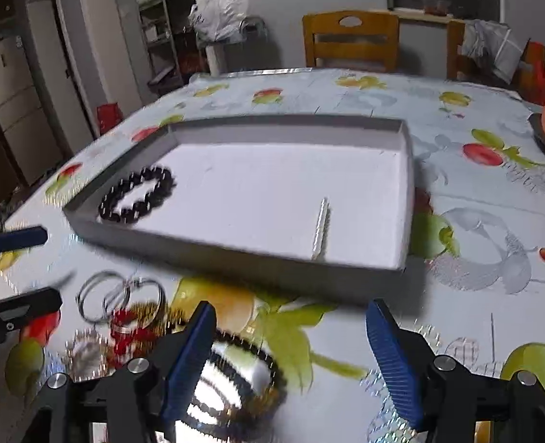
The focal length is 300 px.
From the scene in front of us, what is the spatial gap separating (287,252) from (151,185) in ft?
0.611

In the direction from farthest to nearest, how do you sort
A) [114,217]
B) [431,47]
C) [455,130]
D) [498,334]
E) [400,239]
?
[431,47]
[455,130]
[114,217]
[400,239]
[498,334]

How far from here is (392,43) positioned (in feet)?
3.057

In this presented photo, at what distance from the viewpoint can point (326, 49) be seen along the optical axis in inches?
43.33

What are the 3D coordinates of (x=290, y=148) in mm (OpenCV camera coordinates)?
(19, -79, 314)

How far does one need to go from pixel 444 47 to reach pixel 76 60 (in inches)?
105.21

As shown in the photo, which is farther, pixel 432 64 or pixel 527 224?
pixel 432 64

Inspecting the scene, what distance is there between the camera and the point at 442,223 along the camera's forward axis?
0.657 ft

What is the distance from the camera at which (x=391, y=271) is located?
132 millimetres

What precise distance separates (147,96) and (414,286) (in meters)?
2.806

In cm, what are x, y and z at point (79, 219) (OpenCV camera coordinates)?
(-16.9, -0.4, 21.9)

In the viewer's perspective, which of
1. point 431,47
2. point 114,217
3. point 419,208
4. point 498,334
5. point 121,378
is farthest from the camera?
point 431,47

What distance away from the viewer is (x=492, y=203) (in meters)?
0.208

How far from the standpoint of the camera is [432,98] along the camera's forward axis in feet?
1.368

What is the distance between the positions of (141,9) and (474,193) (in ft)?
9.243

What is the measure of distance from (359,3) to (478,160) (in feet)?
3.798

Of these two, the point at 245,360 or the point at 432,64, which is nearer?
the point at 245,360

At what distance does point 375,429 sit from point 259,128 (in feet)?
0.993

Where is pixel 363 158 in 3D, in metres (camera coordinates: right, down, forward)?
(0.089, -0.062, 0.278)

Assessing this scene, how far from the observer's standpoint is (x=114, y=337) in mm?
160

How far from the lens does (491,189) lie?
22.2cm

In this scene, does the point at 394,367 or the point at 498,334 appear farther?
the point at 498,334

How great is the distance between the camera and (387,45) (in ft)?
3.105
